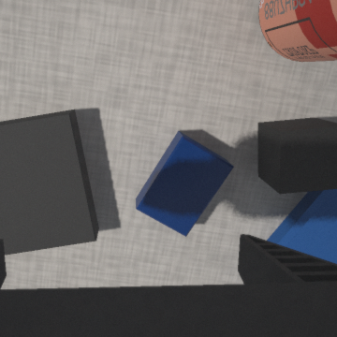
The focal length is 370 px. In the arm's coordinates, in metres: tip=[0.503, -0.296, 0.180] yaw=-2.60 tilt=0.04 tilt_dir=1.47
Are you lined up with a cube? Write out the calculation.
Cube: at (301, 154)
Going straight down, the gripper lands at: (125, 182)
Gap right in the image ≈ 0.108 m
Gap up in the image ≈ 0.028 m
Image right, in the arm's axes = (cos(yaw), sin(yaw)) = (cos(-2.60), sin(-2.60)) = (-0.857, -0.516)
Image up, in the arm's axes = (-sin(yaw), cos(yaw)) = (0.516, -0.857)
Move = gap right × image right + gap up × image up = 0.108 × (-0.857, -0.516) + 0.028 × (0.516, -0.857) = (-0.078, -0.080) m
Target = tip + move = (0.503, -0.296) + (-0.078, -0.080) = (0.425, -0.376) m
Distance to move = √((-0.078)² + (-0.080)²) = 0.112 m
Lined up (within 0.02 m)? 0.112 ≥ 0.02, so no
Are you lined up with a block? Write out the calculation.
Block: at (182, 184)
Going straight down, the gripper lands at: (125, 182)
Gap right in the image ≈ 0.038 m
Gap up in the image ≈ 0.005 m
Image right, in the arm's axes = (cos(yaw), sin(yaw)) = (cos(-2.60), sin(-2.60)) = (-0.857, -0.516)
Image up, in the arm's axes = (-sin(yaw), cos(yaw)) = (0.516, -0.857)
Move = gap right × image right + gap up × image up = 0.038 × (-0.857, -0.516) + 0.005 × (0.516, -0.857) = (-0.030, -0.024) m
Target = tip + move = (0.503, -0.296) + (-0.030, -0.024) = (0.473, -0.320) m
Distance to move = √((-0.030)² + (-0.024)²) = 0.038 m
Lined up (within 0.02 m)? 0.038 ≥ 0.02, so no
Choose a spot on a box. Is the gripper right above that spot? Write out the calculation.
Box: at (20, 182)
Going straight down, the gripper lands at: (125, 182)
Gap right in the image ≈ -0.069 m
Gap up in the image ≈ 0.007 m
Image right, in the arm's axes = (cos(yaw), sin(yaw)) = (cos(-2.60), sin(-2.60)) = (-0.857, -0.516)
Image up, in the arm's axes = (-sin(yaw), cos(yaw)) = (0.516, -0.857)
Move = gap right × image right + gap up × image up = -0.069 × (-0.857, -0.516) + 0.007 × (0.516, -0.857) = (0.063, 0.030) m
Target = tip + move = (0.503, -0.296) + (0.063, 0.030) = (0.566, -0.266) m
Distance to move = √(0.063² + 0.030²) = 0.070 m
Lined up (within 0.02 m)? 0.070 ≥ 0.02, so no
